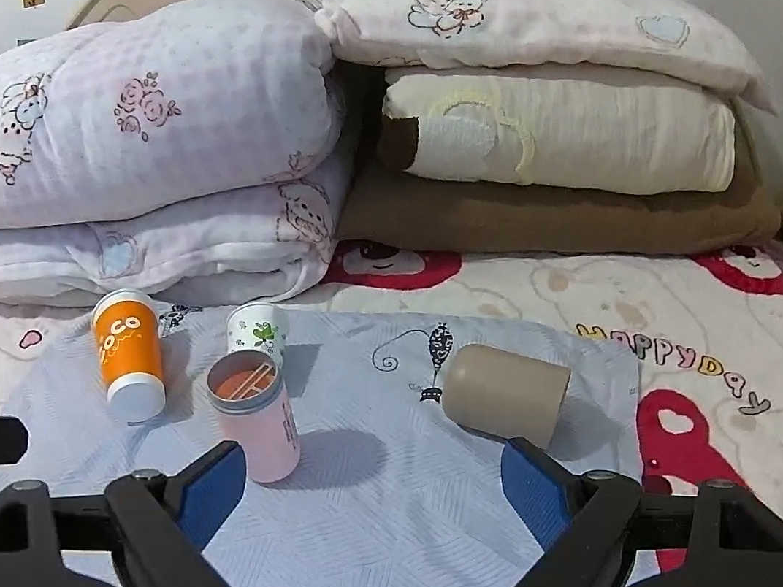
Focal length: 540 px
Operator: Is it accurate to tell a viewer of this photo that the taupe cup @ 499,392 sits on the right side of the pink cup @ 247,388?
Robot: Yes.
Operator: Turn this photo 90° to the right: does the pink cup @ 247,388 end up below or above the taupe cup @ 499,392?
Robot: Above.
